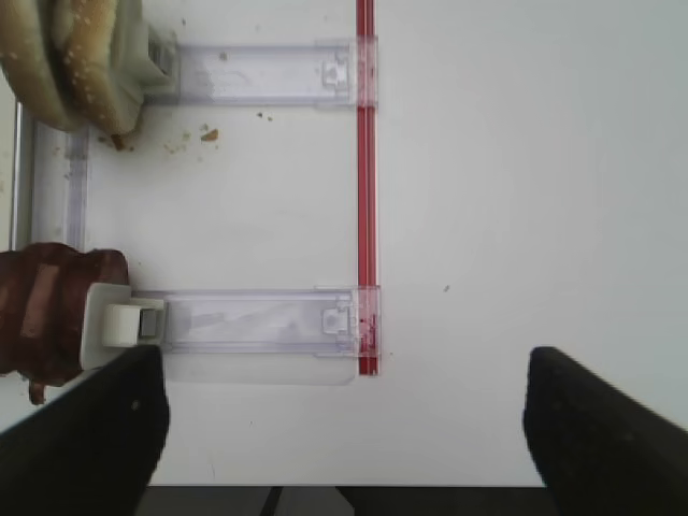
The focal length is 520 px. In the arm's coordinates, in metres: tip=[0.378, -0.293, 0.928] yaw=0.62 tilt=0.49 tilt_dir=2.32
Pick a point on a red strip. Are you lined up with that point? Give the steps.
Red strip: pixel (369, 364)
Where the gripper would land: (364, 334)
Error right in the image: about 0.003 m
Error up in the image: about -0.015 m
Image right, in the arm's axes = (cos(yaw), sin(yaw)) = (cos(0.62), sin(0.62)) = (0.814, 0.581)
Image up, in the arm's axes = (-sin(yaw), cos(yaw)) = (-0.581, 0.814)
Move = error right * image right + error up * image up = 0.003 * (0.814, 0.581) + (-0.015) * (-0.581, 0.814) = (0.011, -0.010) m
Target = tip + move = (0.378, -0.293) + (0.011, -0.010) = (0.389, -0.303) m
Distance to move = sqrt(0.011^2 + (-0.010)^2) = 0.015 m
Lined up (within 0.02 m)? 0.015 < 0.02, so yes
